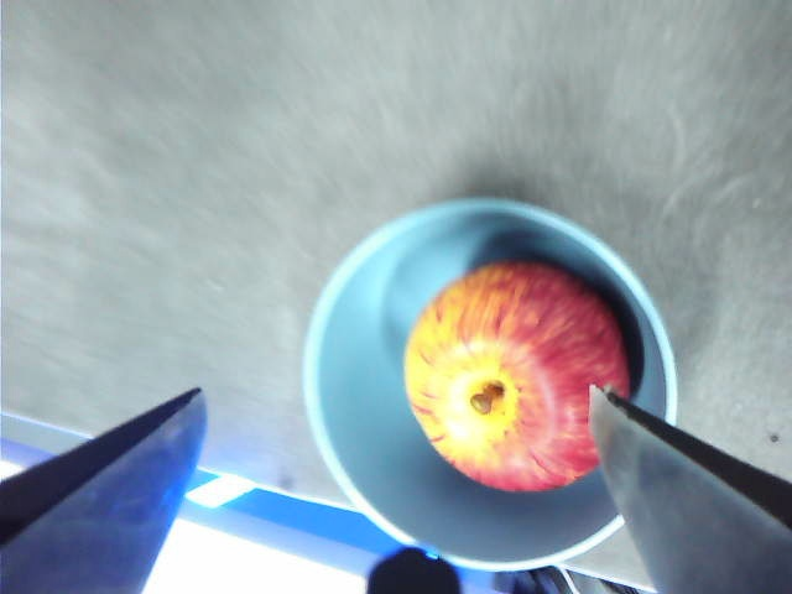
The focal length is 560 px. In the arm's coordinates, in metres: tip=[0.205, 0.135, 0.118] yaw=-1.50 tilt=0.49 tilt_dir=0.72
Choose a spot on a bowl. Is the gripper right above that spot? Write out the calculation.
Bowl: at (378, 452)
Going straight down, the gripper lands at: (446, 379)
Offset right in the picture ≈ -0.033 m
Offset up in the picture ≈ -0.034 m
Picture right, in the arm's axes = (cos(yaw), sin(yaw)) = (cos(-1.50), sin(-1.50)) = (0.071, -0.997)
Picture up, in the arm's axes = (-sin(yaw), cos(yaw)) = (0.997, 0.071)
Move = offset right · picture right + offset up · picture up = -0.033 · (0.071, -0.997) + (-0.034) · (0.997, 0.071) = (-0.036, 0.030) m
Goal = tip + move = (0.205, 0.135) + (-0.036, 0.030) = (0.169, 0.165) m
Length of the move = √((-0.036)² + 0.030²) = 0.047 m
Lined up (within 0.02 m)? 0.047 ≥ 0.02, so no
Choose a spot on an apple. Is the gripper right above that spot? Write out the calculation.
Apple: at (510, 347)
Going straight down, the gripper lands at: (446, 379)
Offset right in the picture ≈ 0.021 m
Offset up in the picture ≈ 0.012 m
Picture right, in the arm's axes = (cos(yaw), sin(yaw)) = (cos(-1.50), sin(-1.50)) = (0.071, -0.997)
Picture up, in the arm's axes = (-sin(yaw), cos(yaw)) = (0.997, 0.071)
Move = offset right · picture right + offset up · picture up = 0.021 · (0.071, -0.997) + 0.012 · (0.997, 0.071) = (0.013, -0.020) m
Goal = tip + move = (0.205, 0.135) + (0.013, -0.020) = (0.218, 0.115) m
Length of the move = √(0.013² + (-0.020)²) = 0.024 m
Lined up (within 0.02 m)? 0.024 ≥ 0.02, so no
